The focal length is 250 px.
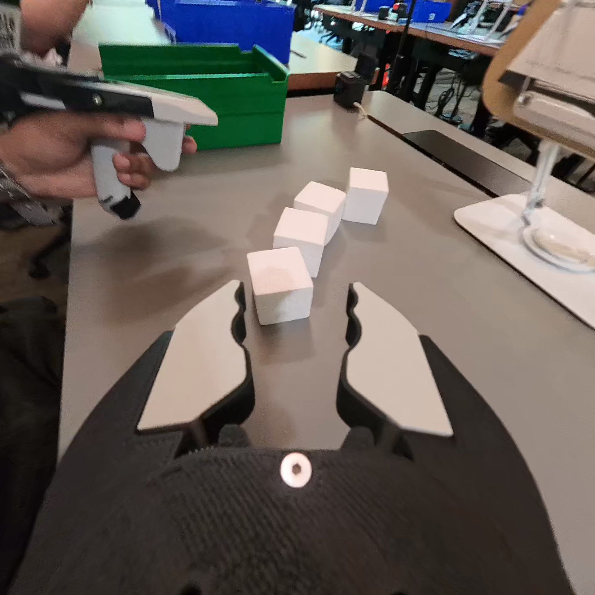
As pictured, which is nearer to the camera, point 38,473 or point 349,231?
point 38,473

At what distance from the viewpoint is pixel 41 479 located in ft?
0.625

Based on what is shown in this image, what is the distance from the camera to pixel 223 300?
0.109 m

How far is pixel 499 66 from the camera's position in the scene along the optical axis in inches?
10.57

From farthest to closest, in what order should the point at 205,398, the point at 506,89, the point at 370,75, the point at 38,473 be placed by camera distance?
the point at 370,75 → the point at 506,89 → the point at 38,473 → the point at 205,398

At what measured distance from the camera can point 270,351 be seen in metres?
0.220

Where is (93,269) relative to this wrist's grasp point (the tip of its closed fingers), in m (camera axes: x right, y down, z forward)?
(-0.215, -0.023, 0.117)

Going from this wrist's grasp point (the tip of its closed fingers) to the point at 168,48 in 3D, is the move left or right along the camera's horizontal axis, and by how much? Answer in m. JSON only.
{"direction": "left", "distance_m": 0.235}

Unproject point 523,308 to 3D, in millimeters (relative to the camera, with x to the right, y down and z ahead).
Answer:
(242, 12, 268)

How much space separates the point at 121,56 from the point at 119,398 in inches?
25.37

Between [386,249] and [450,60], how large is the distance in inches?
78.67

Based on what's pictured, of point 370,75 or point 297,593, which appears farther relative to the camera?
point 370,75

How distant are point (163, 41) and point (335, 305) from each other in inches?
40.38

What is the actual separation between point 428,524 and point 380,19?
2.838m

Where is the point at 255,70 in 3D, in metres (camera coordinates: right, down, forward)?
(-0.086, -0.471, 0.517)

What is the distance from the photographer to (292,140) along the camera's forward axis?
0.483 m

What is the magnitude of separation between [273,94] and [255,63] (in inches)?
7.51

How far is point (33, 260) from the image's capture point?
3.505 ft

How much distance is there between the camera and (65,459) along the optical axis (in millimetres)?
55

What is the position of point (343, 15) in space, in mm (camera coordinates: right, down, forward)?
(369, -2255, 2000)

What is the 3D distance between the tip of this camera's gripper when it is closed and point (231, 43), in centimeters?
76.5

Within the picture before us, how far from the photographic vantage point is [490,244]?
32.4 cm

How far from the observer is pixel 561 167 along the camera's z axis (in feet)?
4.866

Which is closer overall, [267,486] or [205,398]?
[267,486]

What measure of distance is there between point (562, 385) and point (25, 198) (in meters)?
0.512

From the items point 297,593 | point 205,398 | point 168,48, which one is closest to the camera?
point 297,593

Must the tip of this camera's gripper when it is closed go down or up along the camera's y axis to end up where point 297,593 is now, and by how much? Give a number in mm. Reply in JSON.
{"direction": "down", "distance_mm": 51}
